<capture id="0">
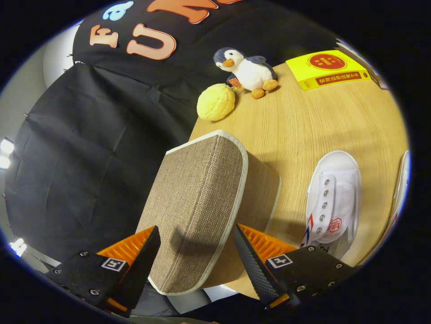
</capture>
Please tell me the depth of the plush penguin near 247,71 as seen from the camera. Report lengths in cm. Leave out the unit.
36.3

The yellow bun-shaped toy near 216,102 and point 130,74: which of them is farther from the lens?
point 130,74

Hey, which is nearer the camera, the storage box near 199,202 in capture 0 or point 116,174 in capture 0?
storage box near 199,202 in capture 0

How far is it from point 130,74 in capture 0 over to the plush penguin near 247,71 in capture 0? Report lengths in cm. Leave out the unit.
86.4

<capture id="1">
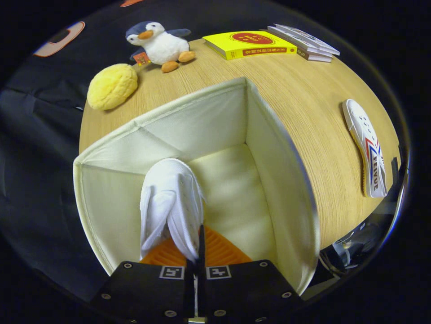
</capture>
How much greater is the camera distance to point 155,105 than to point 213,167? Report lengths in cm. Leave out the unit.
6.7

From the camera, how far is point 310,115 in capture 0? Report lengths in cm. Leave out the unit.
26.4

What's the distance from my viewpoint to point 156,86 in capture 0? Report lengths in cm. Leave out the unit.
83.4

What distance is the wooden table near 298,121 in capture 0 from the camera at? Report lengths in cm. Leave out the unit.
28.9

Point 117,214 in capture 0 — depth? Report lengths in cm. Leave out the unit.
72.6

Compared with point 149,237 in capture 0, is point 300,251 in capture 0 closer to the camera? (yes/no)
Yes

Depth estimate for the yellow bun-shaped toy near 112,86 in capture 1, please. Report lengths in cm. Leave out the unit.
24.6

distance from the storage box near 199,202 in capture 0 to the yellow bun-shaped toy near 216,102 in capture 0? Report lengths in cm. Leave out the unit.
42.5

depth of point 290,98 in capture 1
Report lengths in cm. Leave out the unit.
26.0

